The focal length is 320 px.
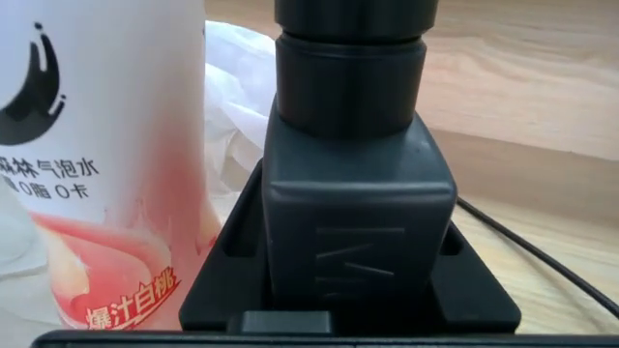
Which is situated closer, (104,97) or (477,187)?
(104,97)

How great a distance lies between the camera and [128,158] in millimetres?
77

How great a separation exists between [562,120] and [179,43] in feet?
1.26

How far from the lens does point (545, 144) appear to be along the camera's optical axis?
335 millimetres

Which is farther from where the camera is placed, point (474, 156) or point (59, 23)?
point (474, 156)

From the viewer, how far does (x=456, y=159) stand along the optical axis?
0.998 feet

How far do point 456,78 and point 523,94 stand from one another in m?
0.07

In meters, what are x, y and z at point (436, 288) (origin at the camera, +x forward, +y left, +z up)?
(0.069, -0.028, -0.025)

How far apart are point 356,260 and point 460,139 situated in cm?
32.8

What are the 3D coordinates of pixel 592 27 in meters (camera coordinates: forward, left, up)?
(0.279, -0.255, 0.132)

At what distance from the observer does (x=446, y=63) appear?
33.1cm

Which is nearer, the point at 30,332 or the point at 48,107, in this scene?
the point at 48,107

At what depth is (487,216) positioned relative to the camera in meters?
0.23

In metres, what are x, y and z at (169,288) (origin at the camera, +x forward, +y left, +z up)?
(0.105, 0.046, -0.038)

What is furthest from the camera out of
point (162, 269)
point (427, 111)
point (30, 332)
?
point (427, 111)

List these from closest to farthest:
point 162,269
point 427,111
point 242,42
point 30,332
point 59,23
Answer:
1. point 59,23
2. point 162,269
3. point 30,332
4. point 242,42
5. point 427,111

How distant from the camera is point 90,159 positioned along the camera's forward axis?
0.238 ft

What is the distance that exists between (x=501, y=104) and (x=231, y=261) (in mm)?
355

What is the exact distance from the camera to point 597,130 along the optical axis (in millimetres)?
316

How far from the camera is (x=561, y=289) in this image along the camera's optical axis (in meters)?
0.18

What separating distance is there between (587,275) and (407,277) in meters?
0.20

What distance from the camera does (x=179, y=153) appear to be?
0.289ft
